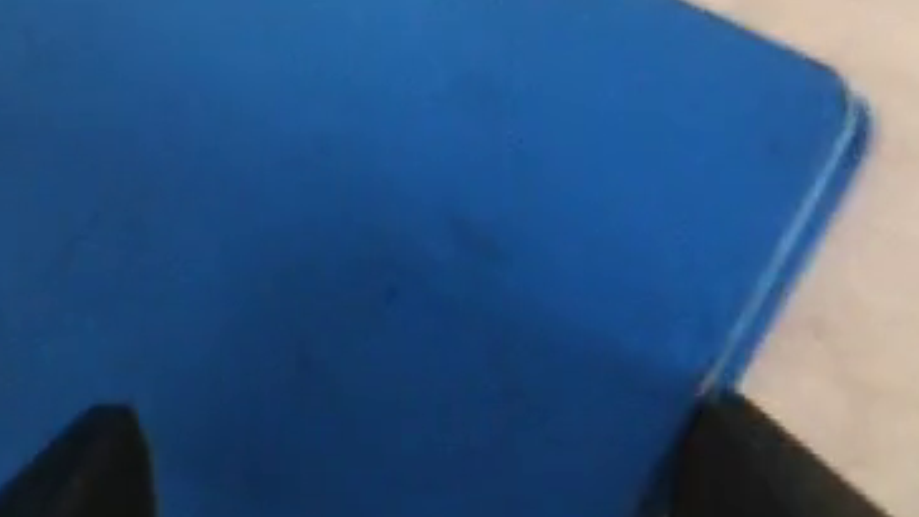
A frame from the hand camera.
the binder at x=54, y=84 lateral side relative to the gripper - left
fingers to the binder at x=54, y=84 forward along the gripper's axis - 0.04 m
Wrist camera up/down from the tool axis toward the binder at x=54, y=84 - up
